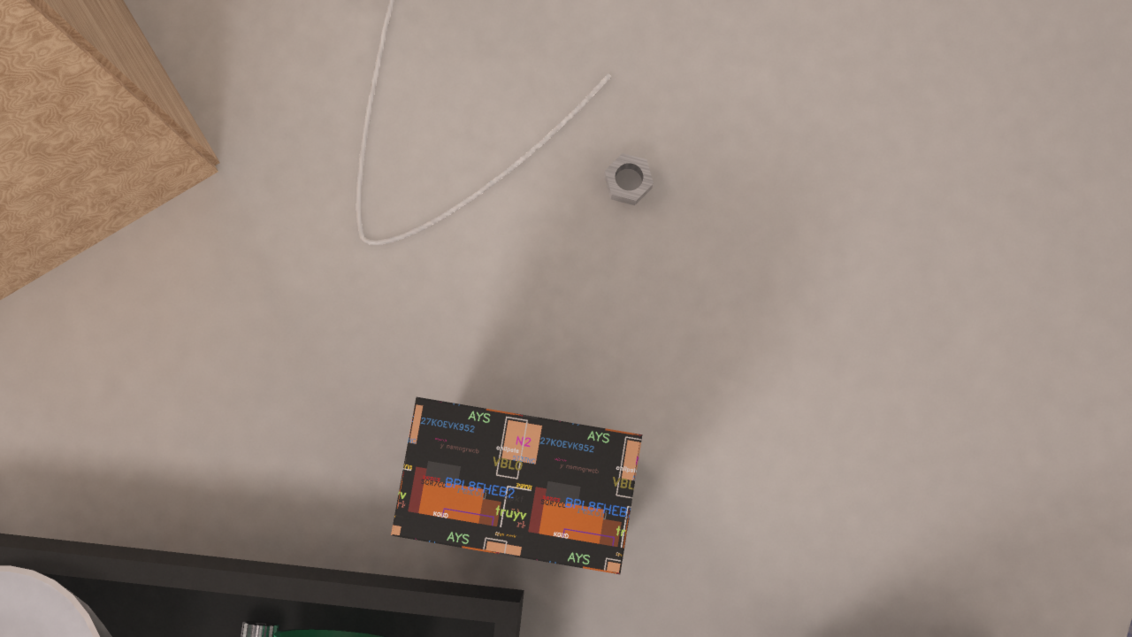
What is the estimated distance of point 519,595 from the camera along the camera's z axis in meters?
0.69

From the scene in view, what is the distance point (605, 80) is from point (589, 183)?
0.209ft

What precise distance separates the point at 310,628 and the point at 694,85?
391 mm

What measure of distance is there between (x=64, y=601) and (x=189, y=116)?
28.4cm

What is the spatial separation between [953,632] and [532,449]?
1.023ft

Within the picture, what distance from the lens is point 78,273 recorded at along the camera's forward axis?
749 mm

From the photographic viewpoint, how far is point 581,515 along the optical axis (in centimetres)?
55.6

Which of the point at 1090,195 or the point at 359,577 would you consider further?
the point at 1090,195

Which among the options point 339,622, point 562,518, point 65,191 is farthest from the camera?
point 339,622

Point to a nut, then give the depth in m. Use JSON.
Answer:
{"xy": [632, 165], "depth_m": 0.747}

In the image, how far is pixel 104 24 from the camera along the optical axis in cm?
63.0

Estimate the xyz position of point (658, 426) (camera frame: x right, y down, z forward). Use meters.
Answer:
(0.054, 0.063, 0.738)

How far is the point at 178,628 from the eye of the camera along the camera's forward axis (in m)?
0.72

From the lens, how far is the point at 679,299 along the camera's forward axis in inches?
29.43

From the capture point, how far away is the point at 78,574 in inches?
25.72

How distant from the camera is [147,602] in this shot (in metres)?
0.72

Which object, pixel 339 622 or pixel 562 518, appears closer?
pixel 562 518

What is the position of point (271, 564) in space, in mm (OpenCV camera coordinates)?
(-166, 139, 714)
